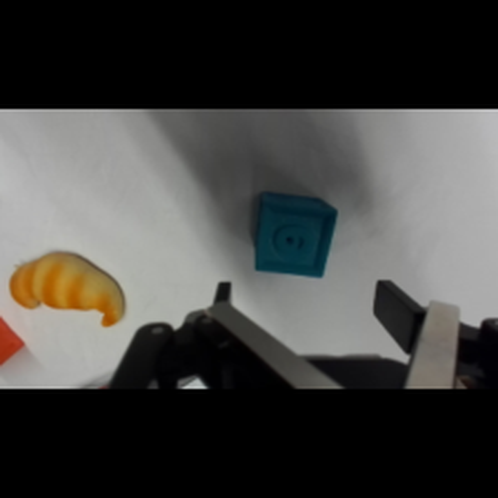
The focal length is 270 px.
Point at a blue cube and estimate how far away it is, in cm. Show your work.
Position in the image: (294, 234)
Edges: (256, 230), (329, 239)
Size in pixels = √((329 - 256)² + (239 - 230)²) = 74 px
Physical size ≈ 5.3 cm
Depth = focal length × physical size / size in pixels = 270 × 5.3 / 74 = 19.3 cm
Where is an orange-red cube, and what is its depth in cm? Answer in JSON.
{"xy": [7, 341], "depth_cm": 28.5}
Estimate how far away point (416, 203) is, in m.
0.24
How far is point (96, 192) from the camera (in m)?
0.24
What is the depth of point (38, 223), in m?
0.25
